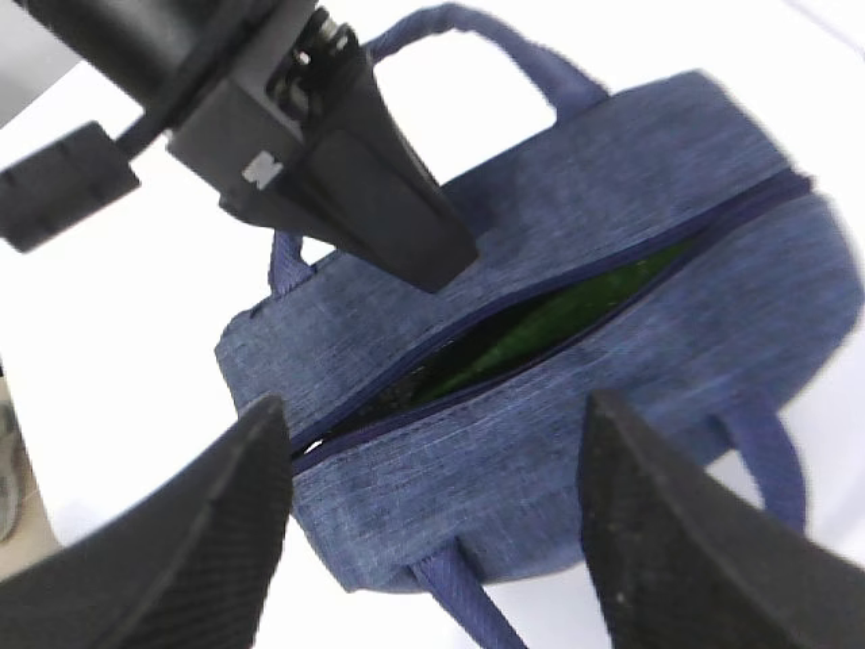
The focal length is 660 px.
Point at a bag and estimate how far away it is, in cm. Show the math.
Pixel: (662, 264)
Endpoints: (442, 602), (655, 83)
Span in the image = √((655 - 442)² + (602 - 83)²) = 561 px
Actual span ≈ 17.0 cm
Distance = focal length · actual span / span in the image = 660 · 17.0 / 561 = 20.0 cm
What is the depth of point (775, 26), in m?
0.379
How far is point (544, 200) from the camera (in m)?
0.209
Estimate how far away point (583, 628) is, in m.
0.325
